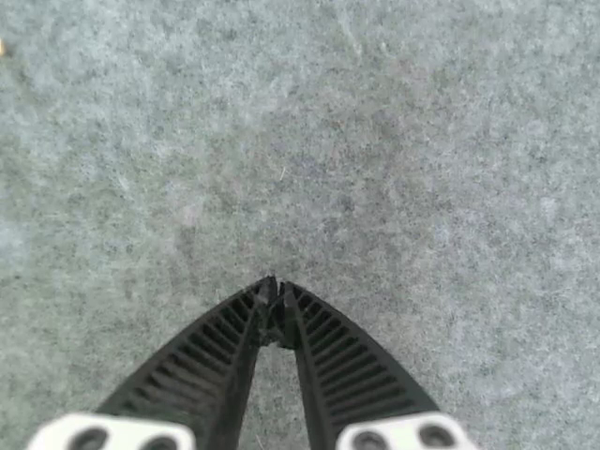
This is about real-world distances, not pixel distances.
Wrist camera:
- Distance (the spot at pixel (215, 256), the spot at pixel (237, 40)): 8.1 cm
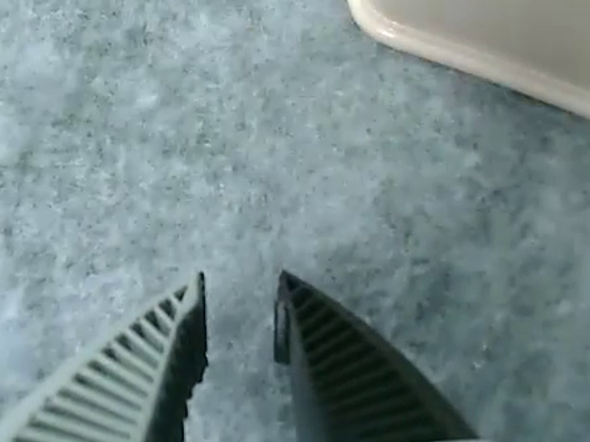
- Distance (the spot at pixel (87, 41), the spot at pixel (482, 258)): 11.0 cm
